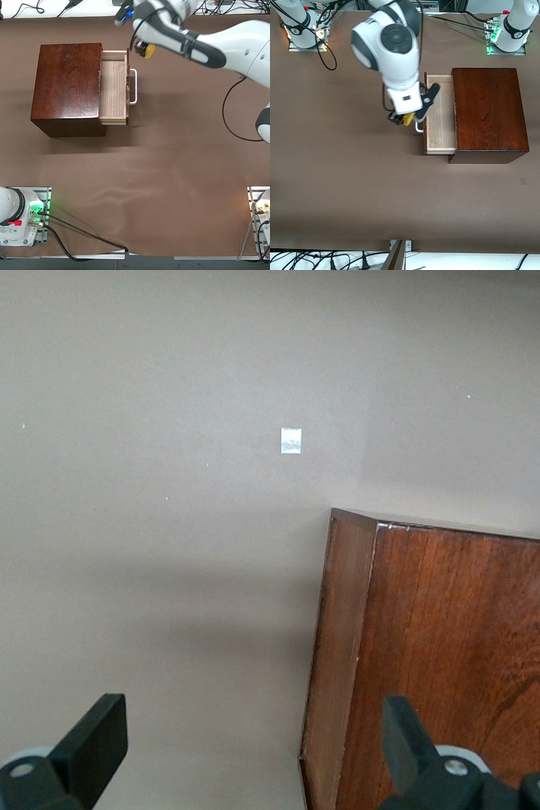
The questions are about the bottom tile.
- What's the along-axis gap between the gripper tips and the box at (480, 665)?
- About 19.2 centimetres
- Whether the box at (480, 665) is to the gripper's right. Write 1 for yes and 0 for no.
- 1
